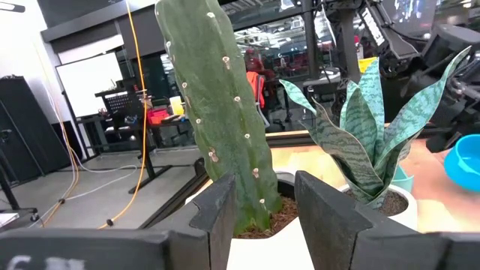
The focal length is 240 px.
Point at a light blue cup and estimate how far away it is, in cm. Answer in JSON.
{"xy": [462, 160], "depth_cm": 38.7}
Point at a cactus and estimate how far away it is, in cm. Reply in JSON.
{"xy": [202, 49], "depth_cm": 18.1}
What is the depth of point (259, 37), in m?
3.234
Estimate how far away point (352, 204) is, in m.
0.072
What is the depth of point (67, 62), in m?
3.099
